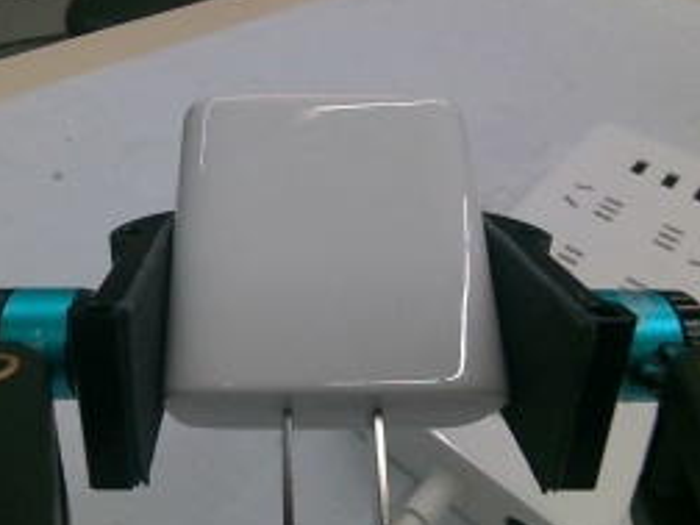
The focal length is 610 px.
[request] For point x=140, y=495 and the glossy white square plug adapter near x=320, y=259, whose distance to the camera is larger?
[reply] Point x=140, y=495, I'd say.
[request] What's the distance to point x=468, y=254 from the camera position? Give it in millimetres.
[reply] Point x=468, y=254 sits about 96 millimetres away.
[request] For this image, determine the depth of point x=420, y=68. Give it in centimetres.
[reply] Its depth is about 41.4 centimetres.
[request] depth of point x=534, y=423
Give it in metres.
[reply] Depth: 0.087 metres.
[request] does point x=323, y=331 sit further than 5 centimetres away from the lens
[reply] Yes.
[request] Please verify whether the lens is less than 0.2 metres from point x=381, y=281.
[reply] Yes.
